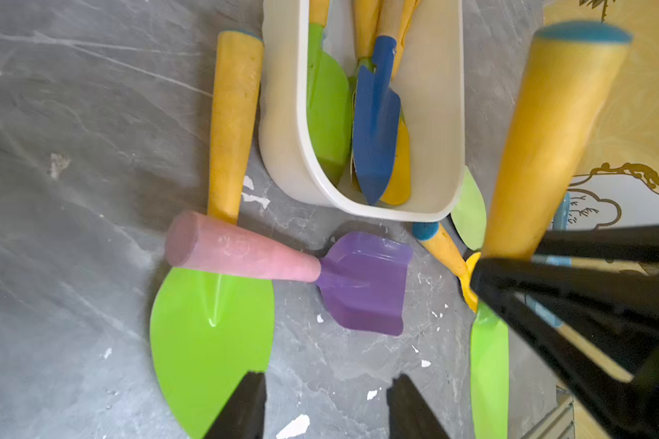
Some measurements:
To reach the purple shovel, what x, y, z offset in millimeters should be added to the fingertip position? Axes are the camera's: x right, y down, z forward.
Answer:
(32, 2, 165)
